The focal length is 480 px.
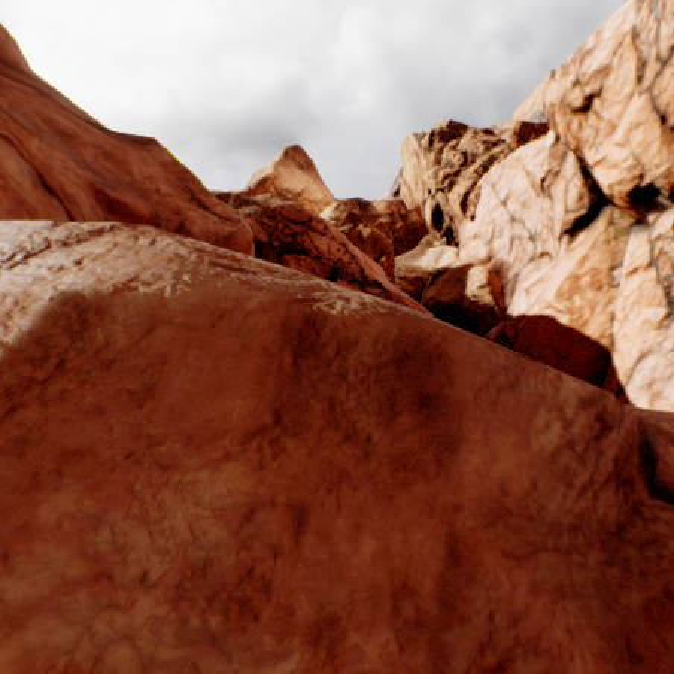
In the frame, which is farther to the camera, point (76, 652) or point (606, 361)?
point (606, 361)

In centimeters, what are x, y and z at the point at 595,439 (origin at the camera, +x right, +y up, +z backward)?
(144, -56, -259)

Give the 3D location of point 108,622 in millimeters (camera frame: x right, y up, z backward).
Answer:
(-667, -836, -1451)

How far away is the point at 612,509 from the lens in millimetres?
2595

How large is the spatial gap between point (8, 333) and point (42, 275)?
1.31 feet

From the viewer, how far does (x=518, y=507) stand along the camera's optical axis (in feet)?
7.57

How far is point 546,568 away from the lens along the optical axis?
2.18 meters

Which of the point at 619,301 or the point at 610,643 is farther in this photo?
the point at 619,301

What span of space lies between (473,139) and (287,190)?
21.6 m

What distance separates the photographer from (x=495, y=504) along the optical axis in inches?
88.5

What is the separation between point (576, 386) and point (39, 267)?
2781 millimetres

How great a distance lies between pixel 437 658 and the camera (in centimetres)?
191

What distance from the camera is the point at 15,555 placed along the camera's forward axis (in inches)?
58.2

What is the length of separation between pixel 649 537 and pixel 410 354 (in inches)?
70.8

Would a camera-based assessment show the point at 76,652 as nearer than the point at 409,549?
Yes

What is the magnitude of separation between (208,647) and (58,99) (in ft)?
48.6

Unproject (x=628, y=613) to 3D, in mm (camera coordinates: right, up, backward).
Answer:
(1401, -1321, -2247)

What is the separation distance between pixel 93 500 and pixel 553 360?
22090mm

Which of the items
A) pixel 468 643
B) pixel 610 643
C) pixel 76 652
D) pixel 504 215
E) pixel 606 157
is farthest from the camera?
pixel 504 215

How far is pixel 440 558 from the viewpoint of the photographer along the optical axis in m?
2.04

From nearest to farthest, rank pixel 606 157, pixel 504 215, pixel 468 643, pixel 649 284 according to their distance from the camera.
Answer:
pixel 468 643 → pixel 649 284 → pixel 606 157 → pixel 504 215

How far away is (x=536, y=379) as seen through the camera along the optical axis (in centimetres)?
249

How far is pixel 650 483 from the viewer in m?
2.99
